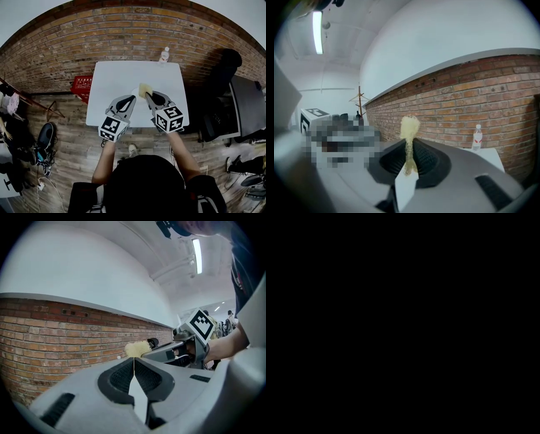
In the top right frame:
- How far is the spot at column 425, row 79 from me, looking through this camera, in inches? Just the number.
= 24
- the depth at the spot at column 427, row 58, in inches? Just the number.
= 17
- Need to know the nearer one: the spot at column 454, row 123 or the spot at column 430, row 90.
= spot at column 454, row 123
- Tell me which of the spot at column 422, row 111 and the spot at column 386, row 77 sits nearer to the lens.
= spot at column 422, row 111
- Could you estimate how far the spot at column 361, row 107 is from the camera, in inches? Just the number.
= 85
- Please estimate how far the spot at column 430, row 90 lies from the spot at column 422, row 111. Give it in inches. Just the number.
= 8
